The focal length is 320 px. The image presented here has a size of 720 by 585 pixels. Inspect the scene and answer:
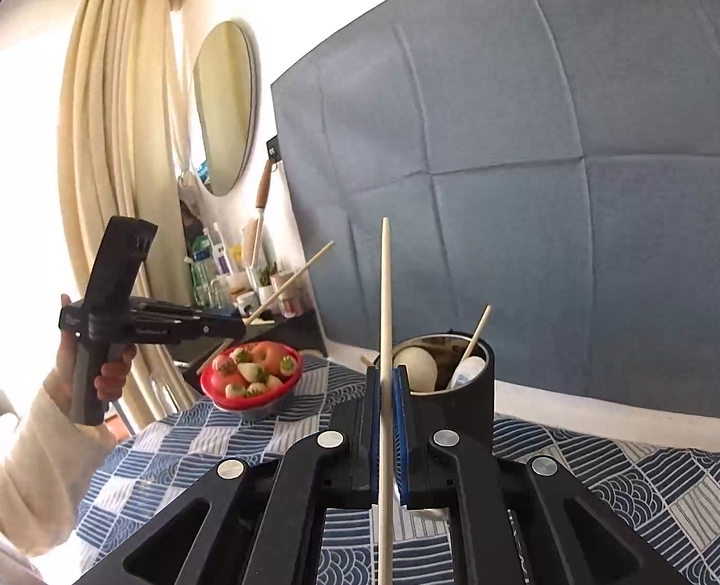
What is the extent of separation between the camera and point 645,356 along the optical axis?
257 millimetres

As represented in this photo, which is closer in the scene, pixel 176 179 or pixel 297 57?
pixel 297 57

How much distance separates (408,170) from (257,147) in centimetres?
47.8

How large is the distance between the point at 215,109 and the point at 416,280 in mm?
860

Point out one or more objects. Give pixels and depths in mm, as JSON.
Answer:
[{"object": "fruit bowl", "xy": [253, 385], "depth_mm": 453}]

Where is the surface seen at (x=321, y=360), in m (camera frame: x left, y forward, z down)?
(0.078, 0.632, 0.136)

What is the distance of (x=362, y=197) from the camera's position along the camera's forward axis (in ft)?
1.70

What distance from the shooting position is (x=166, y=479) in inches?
13.75

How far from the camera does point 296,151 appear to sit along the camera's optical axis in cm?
61.1

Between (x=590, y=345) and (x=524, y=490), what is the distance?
0.35 metres

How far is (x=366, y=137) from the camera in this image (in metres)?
0.47

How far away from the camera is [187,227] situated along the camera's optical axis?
112.7 centimetres

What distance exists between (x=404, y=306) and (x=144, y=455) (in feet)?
1.73

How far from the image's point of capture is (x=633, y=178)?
220mm

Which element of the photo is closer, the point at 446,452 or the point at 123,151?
the point at 446,452

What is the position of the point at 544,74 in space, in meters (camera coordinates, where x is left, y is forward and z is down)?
(-0.198, 0.248, -0.242)

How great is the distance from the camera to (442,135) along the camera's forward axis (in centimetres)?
37.3

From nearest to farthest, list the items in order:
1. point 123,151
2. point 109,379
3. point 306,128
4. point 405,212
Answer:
point 109,379 → point 405,212 → point 306,128 → point 123,151
